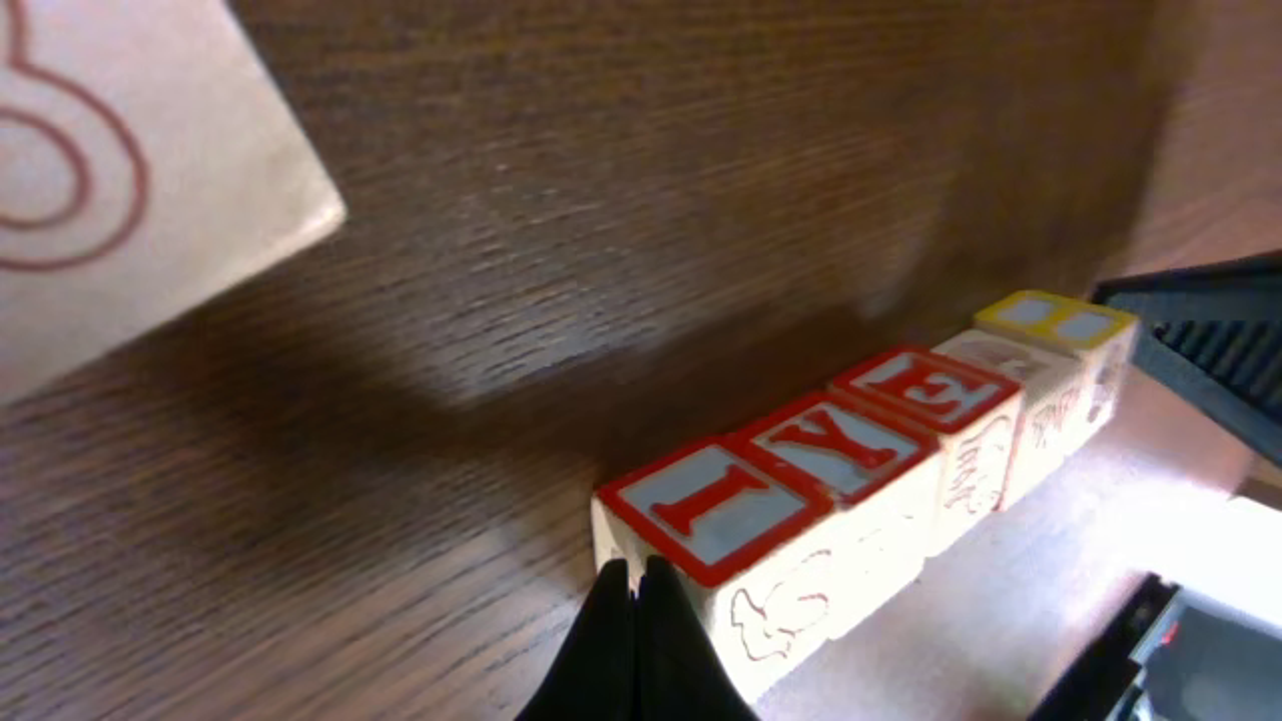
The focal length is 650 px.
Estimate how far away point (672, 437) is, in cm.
11.8
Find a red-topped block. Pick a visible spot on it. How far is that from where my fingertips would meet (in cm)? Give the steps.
Where the fingertips would meet: pixel (636, 591), depth ≈ 9.5 cm
Red-topped block: pixel (964, 401), depth ≈ 13.0 cm
Ahead = object depth - fingertip depth = 13.0 - 9.5 = 3.5 cm
Right of the fingertips ≈ 6.5 cm
Down from the fingertips ≈ -2.6 cm
Straight-line distance = √(ahead² + right² + down²) = √(3.5² + 6.5² + (-2.6)²) = 7.8 cm
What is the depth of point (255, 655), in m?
0.08
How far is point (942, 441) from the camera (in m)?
0.12
